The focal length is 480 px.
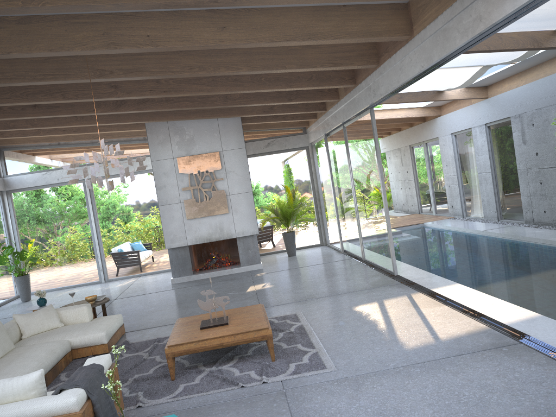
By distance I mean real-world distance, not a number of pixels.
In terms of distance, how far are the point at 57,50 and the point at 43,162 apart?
8.02 m

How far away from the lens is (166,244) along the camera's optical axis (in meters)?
10.4

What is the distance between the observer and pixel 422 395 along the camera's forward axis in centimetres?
359

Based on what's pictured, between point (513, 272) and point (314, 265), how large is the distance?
4.02 meters

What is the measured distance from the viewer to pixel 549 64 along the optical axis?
9.57 m

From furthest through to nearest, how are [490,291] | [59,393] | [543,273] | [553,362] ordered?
[543,273] → [490,291] → [553,362] → [59,393]

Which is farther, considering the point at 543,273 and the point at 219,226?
the point at 219,226

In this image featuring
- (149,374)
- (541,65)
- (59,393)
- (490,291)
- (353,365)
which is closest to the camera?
(59,393)

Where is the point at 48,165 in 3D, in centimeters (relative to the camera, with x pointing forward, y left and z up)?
(1215, 579, 108)

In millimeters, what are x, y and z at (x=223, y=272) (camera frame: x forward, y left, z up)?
(10521, 1192, -1394)

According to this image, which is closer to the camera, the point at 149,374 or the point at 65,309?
the point at 149,374

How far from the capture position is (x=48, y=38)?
4980 mm

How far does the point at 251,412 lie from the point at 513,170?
9778 millimetres

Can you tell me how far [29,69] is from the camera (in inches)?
240

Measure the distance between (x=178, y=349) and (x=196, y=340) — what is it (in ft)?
0.61

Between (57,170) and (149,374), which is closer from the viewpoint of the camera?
(149,374)

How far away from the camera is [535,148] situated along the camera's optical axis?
10.3 metres

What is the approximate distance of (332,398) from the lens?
378 centimetres

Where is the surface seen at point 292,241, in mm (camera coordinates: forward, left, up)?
(11716, -363, -813)

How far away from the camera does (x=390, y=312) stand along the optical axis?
5.83 meters

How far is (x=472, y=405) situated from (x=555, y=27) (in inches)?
255

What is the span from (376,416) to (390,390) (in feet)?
1.39

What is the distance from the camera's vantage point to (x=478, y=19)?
13.4 ft
